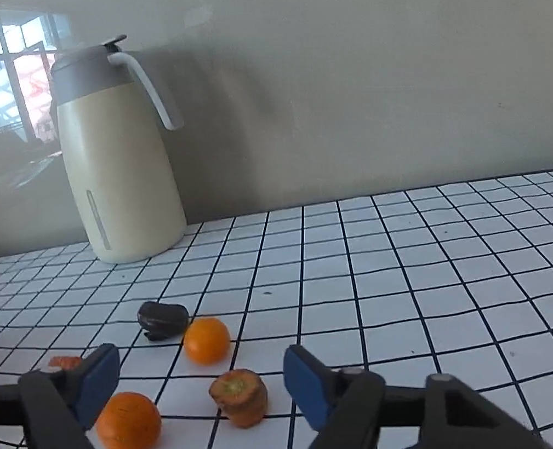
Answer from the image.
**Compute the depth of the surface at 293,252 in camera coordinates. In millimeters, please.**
Approximately 432 millimeters.

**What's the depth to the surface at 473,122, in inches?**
Approximately 20.7 inches.

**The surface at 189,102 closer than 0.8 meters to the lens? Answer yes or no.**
Yes.

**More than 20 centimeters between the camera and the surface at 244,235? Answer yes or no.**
Yes.

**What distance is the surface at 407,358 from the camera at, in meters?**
Approximately 0.253 meters.

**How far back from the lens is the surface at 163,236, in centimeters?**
Approximately 49.5 centimeters.

